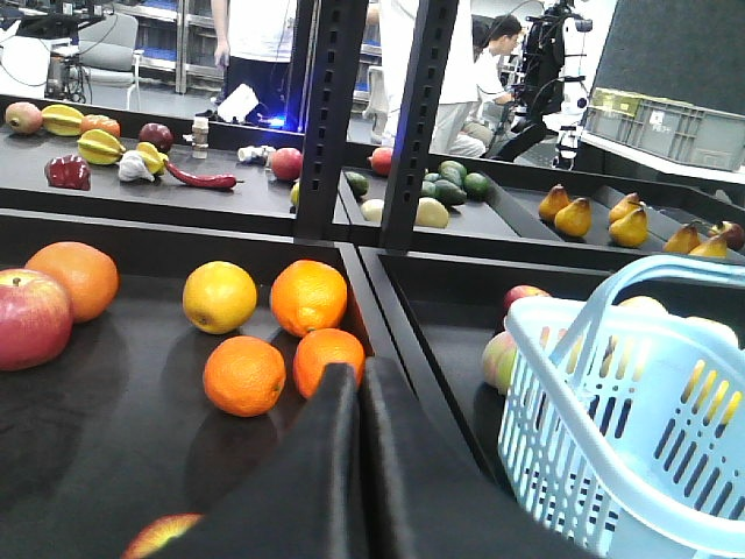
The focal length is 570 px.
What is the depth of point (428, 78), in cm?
77.8
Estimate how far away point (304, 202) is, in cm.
82.4
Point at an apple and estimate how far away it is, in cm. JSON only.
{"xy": [34, 318], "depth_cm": 53.0}
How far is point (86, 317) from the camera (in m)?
0.635
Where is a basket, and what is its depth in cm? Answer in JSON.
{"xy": [605, 467], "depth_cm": 32.6}
